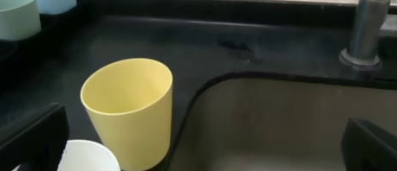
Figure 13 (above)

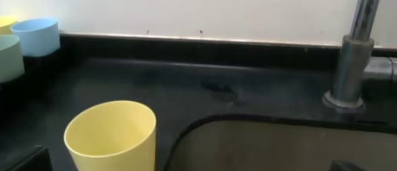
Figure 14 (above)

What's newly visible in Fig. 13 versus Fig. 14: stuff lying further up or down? down
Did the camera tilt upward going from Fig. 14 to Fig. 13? no
